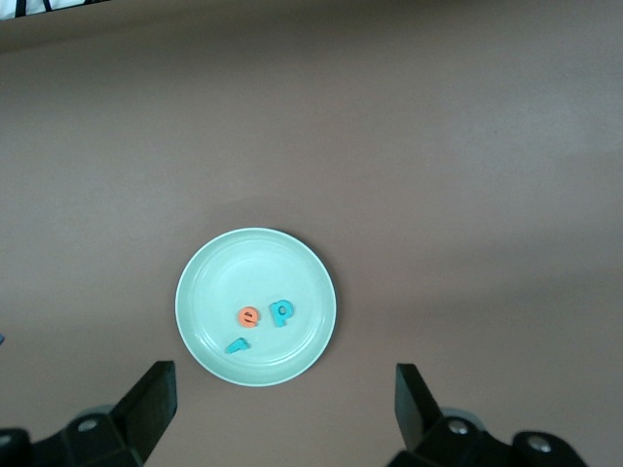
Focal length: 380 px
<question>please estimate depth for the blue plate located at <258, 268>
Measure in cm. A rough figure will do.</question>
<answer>48 cm.</answer>
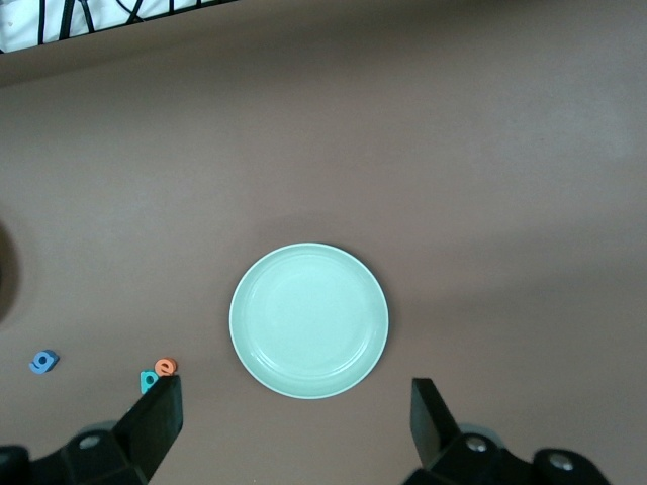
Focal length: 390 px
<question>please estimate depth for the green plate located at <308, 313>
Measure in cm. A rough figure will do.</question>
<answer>51 cm.</answer>
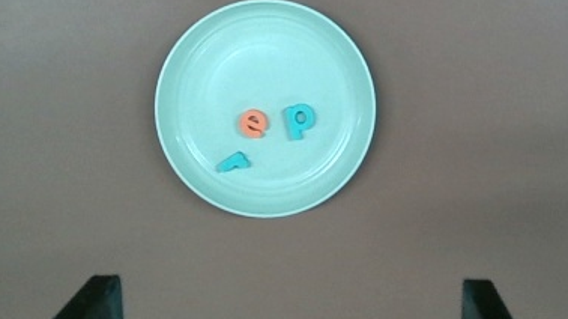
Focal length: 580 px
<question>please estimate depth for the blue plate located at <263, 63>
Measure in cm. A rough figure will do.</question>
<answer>54 cm.</answer>
